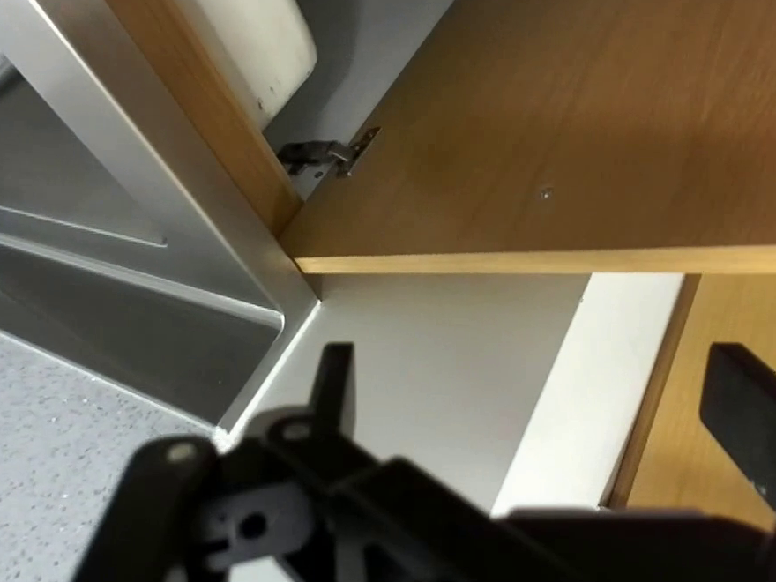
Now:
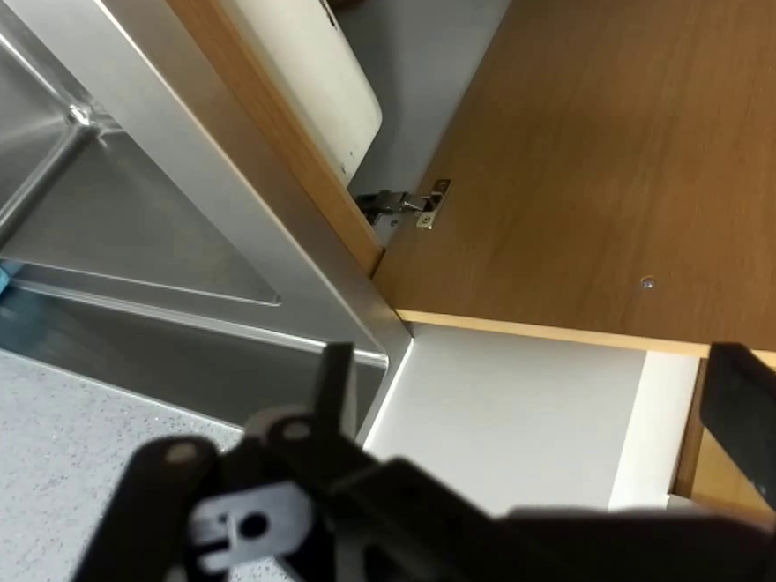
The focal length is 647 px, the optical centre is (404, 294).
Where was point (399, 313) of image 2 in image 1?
[299, 263]
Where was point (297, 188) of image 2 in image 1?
[173, 99]
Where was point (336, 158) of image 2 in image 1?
[250, 90]
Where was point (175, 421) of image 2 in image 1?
[53, 372]
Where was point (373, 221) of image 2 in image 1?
[295, 171]
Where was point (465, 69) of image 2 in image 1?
[423, 22]
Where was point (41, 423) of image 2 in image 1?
out of view
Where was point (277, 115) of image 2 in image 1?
[157, 12]
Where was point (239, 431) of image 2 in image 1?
[116, 387]
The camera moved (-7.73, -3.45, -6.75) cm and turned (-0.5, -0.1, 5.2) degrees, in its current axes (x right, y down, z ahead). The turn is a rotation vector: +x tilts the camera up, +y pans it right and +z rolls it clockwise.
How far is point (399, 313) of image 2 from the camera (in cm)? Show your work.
Match in image 1: (299, 263)
Lens distortion: small
With the camera's turn undone = (299, 263) rotated by (0.5, 0.1, -5.2) degrees = (297, 267)
Disparity in x = 297 - 399 = -102 px
Pixels from centre = 297 - 404 = -107 px
Depth = (focal length * move right - pixels from centre * move ahead) / disparity = (647 * (-7.73) - (-107) * (-6.75)) / (-102) = (-5001.31 - 722.25) / (-102) = -5723.56 / (-102) = 56.1 cm
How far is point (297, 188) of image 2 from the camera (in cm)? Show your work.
Match in image 1: (173, 99)
Lens distortion: small
With the camera's turn undone = (173, 99) rotated by (0.5, 0.1, -5.2) degrees = (157, 115)
Disparity in x = 157 - 297 = -140 px
Pixels from centre = 157 - 404 = -247 px
Depth = (focal length * move right - pixels from centre * move ahead) / disparity = (647 * (-7.73) - (-247) * (-6.75)) / (-140) = (-5001.31 - 1667.25) / (-140) = -6668.56 / (-140) = 47.6 cm
